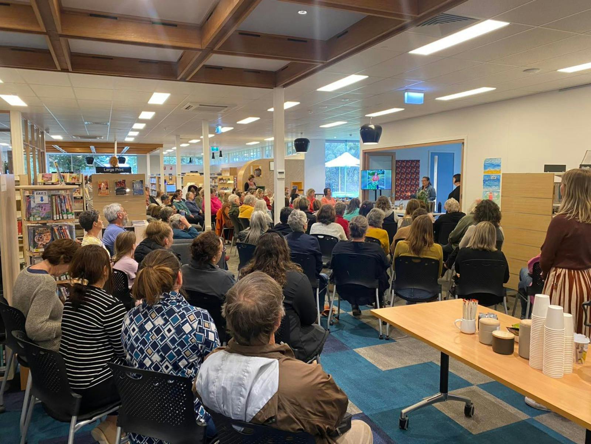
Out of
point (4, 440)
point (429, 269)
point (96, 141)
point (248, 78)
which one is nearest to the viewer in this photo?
point (4, 440)

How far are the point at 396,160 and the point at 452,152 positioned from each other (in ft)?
9.42

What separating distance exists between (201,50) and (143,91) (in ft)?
9.16

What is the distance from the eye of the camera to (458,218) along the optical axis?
6512 millimetres

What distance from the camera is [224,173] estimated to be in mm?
19578

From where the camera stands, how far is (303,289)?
2.70 meters

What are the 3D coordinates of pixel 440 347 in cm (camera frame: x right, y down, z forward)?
(73, 64, 212)

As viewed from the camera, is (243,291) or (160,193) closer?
(243,291)

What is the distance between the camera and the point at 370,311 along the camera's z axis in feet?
9.11

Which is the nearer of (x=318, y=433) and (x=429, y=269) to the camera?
(x=318, y=433)

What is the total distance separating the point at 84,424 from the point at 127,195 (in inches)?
255

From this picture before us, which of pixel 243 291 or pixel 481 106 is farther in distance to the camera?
pixel 481 106

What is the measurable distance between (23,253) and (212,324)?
11.3 feet

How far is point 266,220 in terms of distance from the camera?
515 centimetres

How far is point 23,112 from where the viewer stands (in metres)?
9.15

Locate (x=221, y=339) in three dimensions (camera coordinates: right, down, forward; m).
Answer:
(-0.54, 0.84, 3.01)

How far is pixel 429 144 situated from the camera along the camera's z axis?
10000 millimetres

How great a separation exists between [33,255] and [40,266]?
1372 millimetres

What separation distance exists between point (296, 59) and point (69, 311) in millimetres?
3830

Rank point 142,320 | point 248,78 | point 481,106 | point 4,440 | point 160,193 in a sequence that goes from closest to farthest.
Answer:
point 142,320 → point 4,440 → point 248,78 → point 481,106 → point 160,193

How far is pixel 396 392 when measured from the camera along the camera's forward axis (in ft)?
10.5

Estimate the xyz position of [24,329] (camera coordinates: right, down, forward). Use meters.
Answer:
(-1.65, 0.65, 2.55)

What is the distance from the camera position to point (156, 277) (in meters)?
1.93
